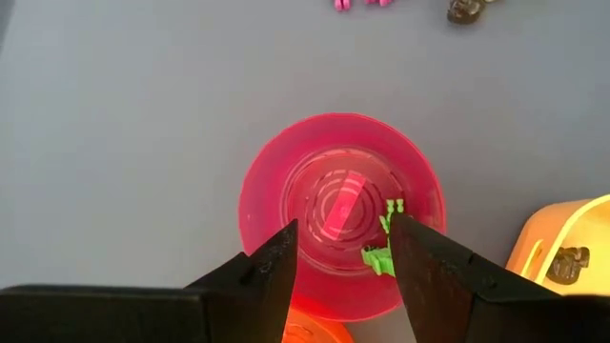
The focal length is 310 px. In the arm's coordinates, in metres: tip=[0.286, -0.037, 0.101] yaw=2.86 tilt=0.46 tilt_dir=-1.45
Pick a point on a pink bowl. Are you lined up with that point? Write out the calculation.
Pink bowl: at (339, 214)
Spot straight below the gripper: (351, 212)
Gap right in the picture ≈ -0.009 m
Gap up in the picture ≈ -0.002 m
Picture right, in the arm's axes = (cos(yaw), sin(yaw)) = (cos(2.86), sin(2.86)) = (-0.961, 0.278)
Picture up, in the arm's axes = (-sin(yaw), cos(yaw)) = (-0.278, -0.961)
Move = gap right · picture right + gap up · picture up = -0.009 · (-0.961, 0.278) + (-0.002) · (-0.278, -0.961) = (0.009, -0.001) m
New position = tip + move = (0.286, -0.037) + (0.009, -0.001) = (0.295, -0.038) m
Distance to move = √(0.009² + (-0.001)²) = 0.009 m
Lined up (within 0.02 m)? 0.009 < 0.02, so yes
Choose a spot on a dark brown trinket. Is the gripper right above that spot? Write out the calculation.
Dark brown trinket: at (569, 265)
Spot straight below the gripper: (351, 212)
Gap right in the picture ≈ 0.125 m
Gap up in the picture ≈ -0.027 m
Picture right, in the arm's axes = (cos(yaw), sin(yaw)) = (cos(2.86), sin(2.86)) = (-0.961, 0.278)
Picture up, in the arm's axes = (-sin(yaw), cos(yaw)) = (-0.278, -0.961)
Move = gap right · picture right + gap up · picture up = 0.125 · (-0.961, 0.278) + (-0.027) · (-0.278, -0.961) = (-0.113, 0.061) m
New position = tip + move = (0.286, -0.037) + (-0.113, 0.061) = (0.173, 0.024) m
Distance to move = √((-0.113)² + 0.061²) = 0.128 m
Lined up (within 0.02 m)? 0.128 ≥ 0.02, so no
